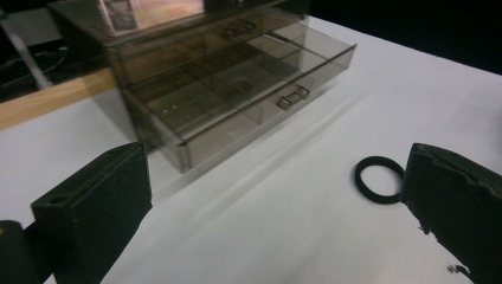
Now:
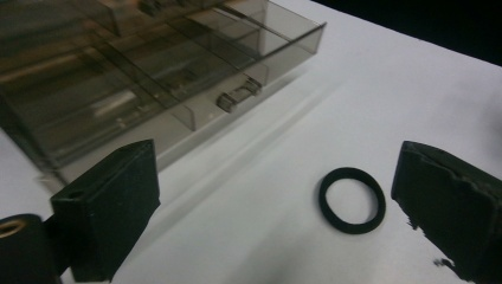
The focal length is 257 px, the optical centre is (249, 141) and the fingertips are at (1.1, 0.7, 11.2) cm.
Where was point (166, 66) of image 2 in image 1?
[232, 78]
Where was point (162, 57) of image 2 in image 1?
[230, 71]
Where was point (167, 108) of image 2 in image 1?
[237, 108]
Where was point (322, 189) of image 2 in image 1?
[357, 171]
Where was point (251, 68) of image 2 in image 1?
[301, 78]
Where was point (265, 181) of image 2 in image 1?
[311, 165]
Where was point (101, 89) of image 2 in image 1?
[183, 96]
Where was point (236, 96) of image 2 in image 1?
[291, 99]
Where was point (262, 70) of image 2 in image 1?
[308, 81]
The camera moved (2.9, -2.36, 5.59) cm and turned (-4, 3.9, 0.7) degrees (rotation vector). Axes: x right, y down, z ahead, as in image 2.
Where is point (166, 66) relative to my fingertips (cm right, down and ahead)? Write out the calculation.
Match in image 1: (232, 78)
Lens distortion: small
Without the rotation = (232, 78) rotated by (4, -3.9, -0.7) degrees = (213, 58)
Disparity in x = 213 − 166 = 47 px
Pixels from centre = 213 − 249 = -36 px
Depth = (focal length × move right − pixels from centre × move ahead) / disparity = (257 × 2.9 − (-36) × 5.59) / 47 = (745.3 − (-201.24)) / 47 = 946.54 / 47 = 20.1 cm
Right of the camera = (x − centre x) × depth / focal length = (166 − 249) × 20.1 / 257 = -6.5 cm
Down from the camera = (y − centre y) × depth / focal length = (66 − 141) × 20.1 / 257 = -5.9 cm
Offset = (right, down, depth) − fingertips = (-6.5, -5.9, 20.1) − (1.1, 0.7, 11.2) = (-7.6, -6.6, 8.9) cm
Would the fingertips close on that exact spot? no
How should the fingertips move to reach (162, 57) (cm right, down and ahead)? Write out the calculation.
Match in image 1: (230, 71)
Lens distortion: small
Without the rotation = (230, 71) rotated by (4, -3.9, -0.7) degrees = (211, 51)
Disparity in x = 211 − 162 = 49 px
Pixels from centre = 211 − 249 = -38 px
Depth = (focal length × move right − pixels from centre × move ahead) / disparity = (257 × 2.9 − (-38) × 5.59) / 49 = (745.3 − (-212.42)) / 49 = 957.72 / 49 = 19.5 cm
Right of the camera = (x − centre x) × depth / focal length = (162 − 249) × 19.5 / 257 = -6.6 cm
Down from the camera = (y − centre y) × depth / focal length = (57 − 141) × 19.5 / 257 = -6.4 cm
Offset = (right, down, depth) − fingertips = (-6.6, -6.4, 19.5) − (1.1, 0.7, 11.2) = (-7.7, -7.1, 8.3) cm
Would the fingertips close on that exact spot? no
